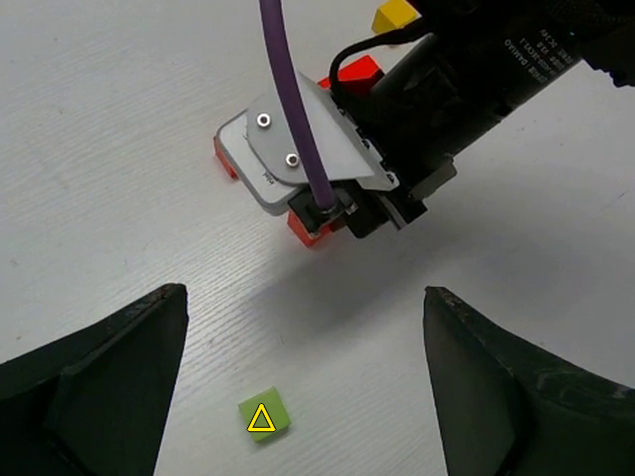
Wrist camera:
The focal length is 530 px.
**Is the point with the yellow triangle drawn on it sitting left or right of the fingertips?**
The answer is left.

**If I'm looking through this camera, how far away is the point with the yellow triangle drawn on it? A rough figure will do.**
Looks like 33cm.

